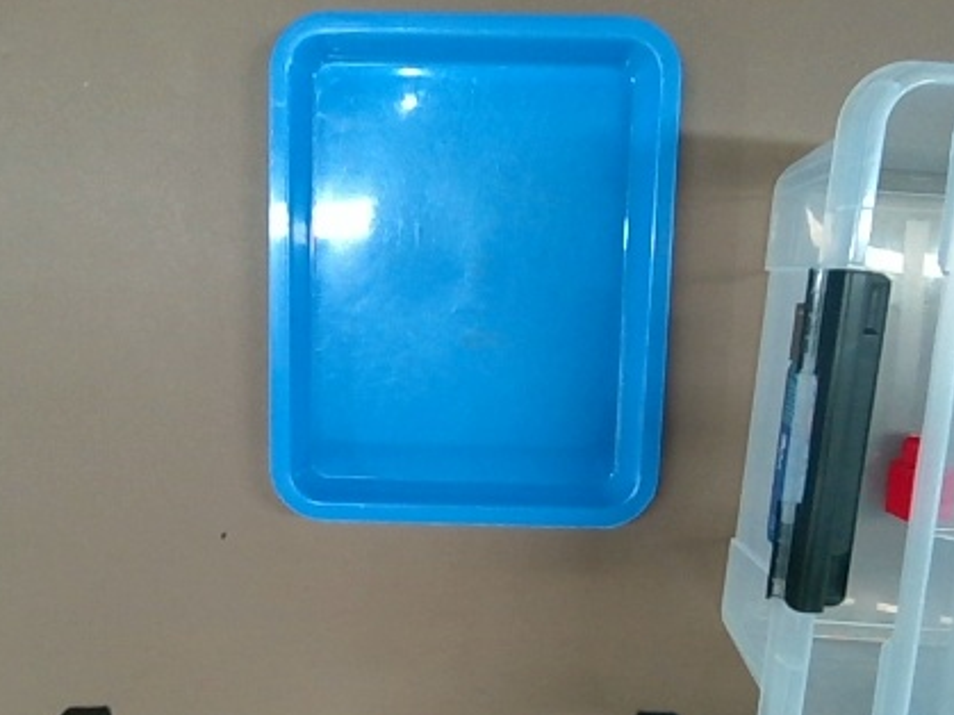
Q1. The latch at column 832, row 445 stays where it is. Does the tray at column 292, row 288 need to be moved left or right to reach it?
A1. right

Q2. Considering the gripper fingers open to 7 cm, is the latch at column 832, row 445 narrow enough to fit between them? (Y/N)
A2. Y

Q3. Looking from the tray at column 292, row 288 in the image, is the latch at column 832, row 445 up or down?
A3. down

